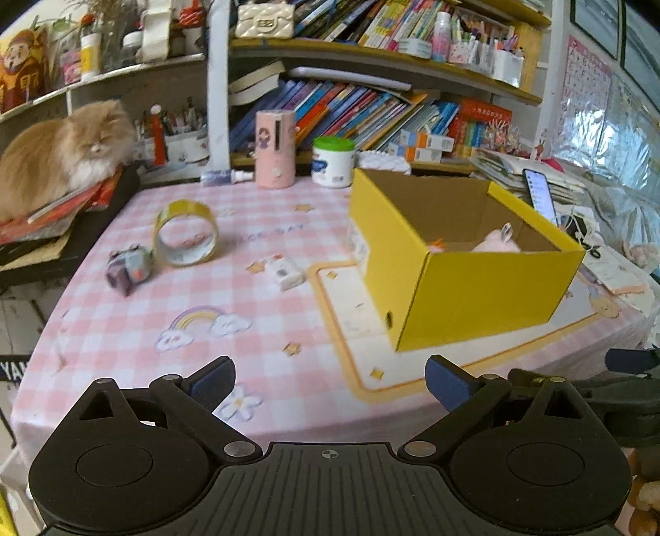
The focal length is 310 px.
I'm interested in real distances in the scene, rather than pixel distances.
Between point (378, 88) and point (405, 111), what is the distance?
103mm

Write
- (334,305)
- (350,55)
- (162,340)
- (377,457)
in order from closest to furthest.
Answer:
1. (377,457)
2. (162,340)
3. (334,305)
4. (350,55)

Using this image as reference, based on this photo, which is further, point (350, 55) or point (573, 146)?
point (573, 146)

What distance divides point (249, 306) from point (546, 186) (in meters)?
0.727

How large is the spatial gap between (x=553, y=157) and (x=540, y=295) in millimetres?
1375

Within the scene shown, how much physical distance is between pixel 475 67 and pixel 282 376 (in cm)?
85.5

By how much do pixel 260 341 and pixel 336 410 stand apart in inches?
4.17

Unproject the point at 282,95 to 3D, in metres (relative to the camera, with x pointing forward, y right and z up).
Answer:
(0.656, -0.122, 0.470)

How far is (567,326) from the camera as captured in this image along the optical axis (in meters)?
0.351

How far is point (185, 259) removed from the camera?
0.395 m

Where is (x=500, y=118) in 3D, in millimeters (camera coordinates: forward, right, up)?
(804, 558, 550)

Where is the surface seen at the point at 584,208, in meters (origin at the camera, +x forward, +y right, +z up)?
(0.629, 0.707, 0.214)

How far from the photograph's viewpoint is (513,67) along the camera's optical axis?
60.4cm

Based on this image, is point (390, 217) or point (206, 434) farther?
point (390, 217)

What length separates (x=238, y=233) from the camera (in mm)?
468

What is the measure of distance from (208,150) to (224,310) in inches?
25.42

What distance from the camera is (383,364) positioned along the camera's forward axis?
0.292 metres

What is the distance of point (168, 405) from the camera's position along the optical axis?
0.241 feet

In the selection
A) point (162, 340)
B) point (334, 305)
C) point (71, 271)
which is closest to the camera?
point (162, 340)

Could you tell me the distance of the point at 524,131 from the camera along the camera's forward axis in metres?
0.807

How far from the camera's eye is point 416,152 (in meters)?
0.766

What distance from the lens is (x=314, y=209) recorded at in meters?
0.561

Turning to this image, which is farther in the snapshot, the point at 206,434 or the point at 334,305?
the point at 334,305
